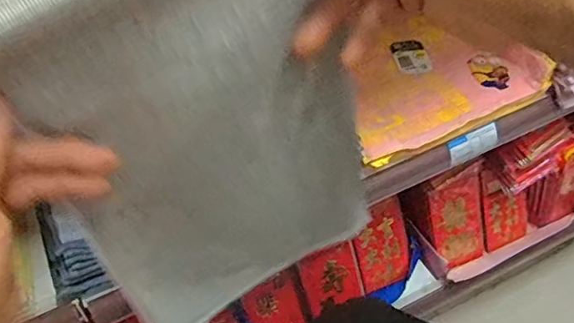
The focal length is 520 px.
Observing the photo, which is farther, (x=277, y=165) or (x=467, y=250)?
(x=467, y=250)

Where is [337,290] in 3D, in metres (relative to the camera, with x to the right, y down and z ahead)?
(0.082, 0.205, 0.826)

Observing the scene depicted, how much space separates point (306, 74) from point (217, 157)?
71mm

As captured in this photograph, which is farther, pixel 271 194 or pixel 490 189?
pixel 490 189

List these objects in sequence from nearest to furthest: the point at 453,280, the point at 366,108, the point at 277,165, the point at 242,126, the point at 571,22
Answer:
the point at 571,22
the point at 242,126
the point at 277,165
the point at 366,108
the point at 453,280

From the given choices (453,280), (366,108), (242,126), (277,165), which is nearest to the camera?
(242,126)

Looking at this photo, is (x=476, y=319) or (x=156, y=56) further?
(x=476, y=319)

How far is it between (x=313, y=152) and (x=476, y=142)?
426 millimetres

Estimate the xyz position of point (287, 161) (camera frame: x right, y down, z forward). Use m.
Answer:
(0.000, 0.000, 0.345)

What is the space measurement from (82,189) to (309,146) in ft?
0.490

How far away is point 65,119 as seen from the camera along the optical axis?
0.250 m

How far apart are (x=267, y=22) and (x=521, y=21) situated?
11.7cm

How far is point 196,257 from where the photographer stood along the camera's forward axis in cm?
38.8

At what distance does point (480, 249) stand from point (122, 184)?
763 mm

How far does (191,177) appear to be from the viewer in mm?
314

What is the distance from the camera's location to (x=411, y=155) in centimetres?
67.2

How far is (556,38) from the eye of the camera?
24.8cm

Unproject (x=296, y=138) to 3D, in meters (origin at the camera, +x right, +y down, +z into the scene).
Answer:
(0.007, -0.015, 0.334)

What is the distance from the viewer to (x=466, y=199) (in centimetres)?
87.6

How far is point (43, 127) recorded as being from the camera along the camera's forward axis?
0.824ft

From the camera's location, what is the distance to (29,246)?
58.1 centimetres

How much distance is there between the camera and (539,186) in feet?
3.062

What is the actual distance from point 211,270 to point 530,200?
0.736 m
